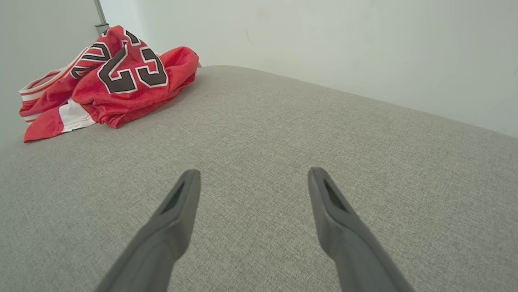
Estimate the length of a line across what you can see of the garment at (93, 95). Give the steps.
Actual span ≈ 21.6 cm
Edge pixels: (24, 141), (155, 54)
Apparent span = √((155 - 24)² + (141 - 54)²) = 157 px
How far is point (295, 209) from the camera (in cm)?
20.8
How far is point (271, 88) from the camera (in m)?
0.407
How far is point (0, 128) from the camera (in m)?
0.817
